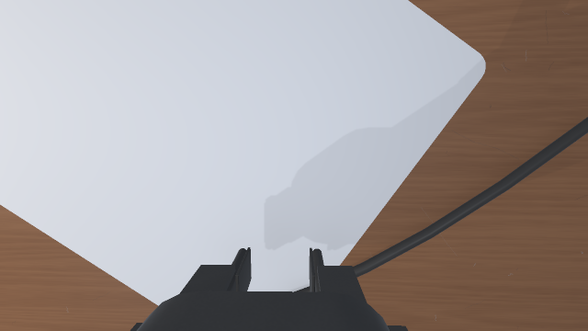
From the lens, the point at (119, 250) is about 0.144 m away.
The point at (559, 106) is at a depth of 0.129 m.
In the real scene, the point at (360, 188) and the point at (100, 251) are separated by 0.163 m, point to point.
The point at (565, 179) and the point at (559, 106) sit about 0.042 m from each other.
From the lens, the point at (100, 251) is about 0.145 m away.
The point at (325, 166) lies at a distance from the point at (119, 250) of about 0.136 m.
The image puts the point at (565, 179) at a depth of 0.133 m.
